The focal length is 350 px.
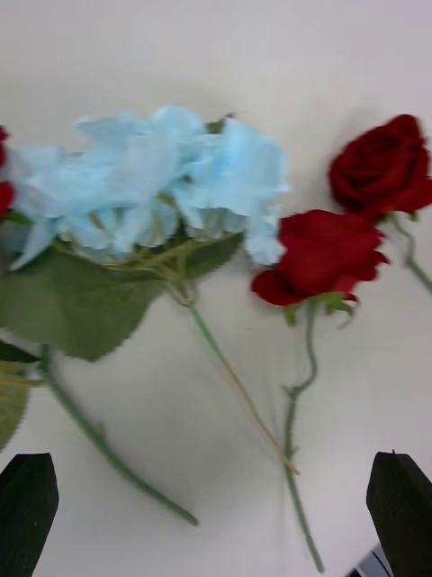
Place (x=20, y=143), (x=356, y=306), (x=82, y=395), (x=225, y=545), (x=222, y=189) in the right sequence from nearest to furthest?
(x=222, y=189) < (x=20, y=143) < (x=82, y=395) < (x=225, y=545) < (x=356, y=306)

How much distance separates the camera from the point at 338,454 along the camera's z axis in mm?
338

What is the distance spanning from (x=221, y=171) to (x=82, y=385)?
15.7 centimetres

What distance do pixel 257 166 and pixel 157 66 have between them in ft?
0.384

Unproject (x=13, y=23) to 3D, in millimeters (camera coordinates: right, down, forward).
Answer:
(-111, -146, 193)

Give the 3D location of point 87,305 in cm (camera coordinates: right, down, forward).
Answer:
(-7.2, 0.9, 20.2)

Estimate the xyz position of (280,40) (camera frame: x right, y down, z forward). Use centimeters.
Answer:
(5.2, -19.4, 27.2)

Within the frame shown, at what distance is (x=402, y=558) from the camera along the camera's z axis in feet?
0.279

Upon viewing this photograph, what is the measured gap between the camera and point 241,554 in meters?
0.294

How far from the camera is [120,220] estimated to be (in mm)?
173

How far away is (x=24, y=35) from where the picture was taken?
0.643 ft

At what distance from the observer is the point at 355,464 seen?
35.1 cm

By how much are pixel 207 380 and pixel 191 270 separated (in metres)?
0.089

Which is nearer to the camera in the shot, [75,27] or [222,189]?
[222,189]

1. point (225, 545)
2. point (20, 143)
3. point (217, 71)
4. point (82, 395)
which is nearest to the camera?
point (20, 143)

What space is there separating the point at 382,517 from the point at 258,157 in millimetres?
155

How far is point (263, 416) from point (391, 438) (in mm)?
179

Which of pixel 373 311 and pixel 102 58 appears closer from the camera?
pixel 102 58

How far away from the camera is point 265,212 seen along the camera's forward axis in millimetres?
220

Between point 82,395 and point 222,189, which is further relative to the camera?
point 82,395

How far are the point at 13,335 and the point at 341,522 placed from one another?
351 mm

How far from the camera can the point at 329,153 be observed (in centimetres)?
30.3

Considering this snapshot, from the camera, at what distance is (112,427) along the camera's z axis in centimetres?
23.6
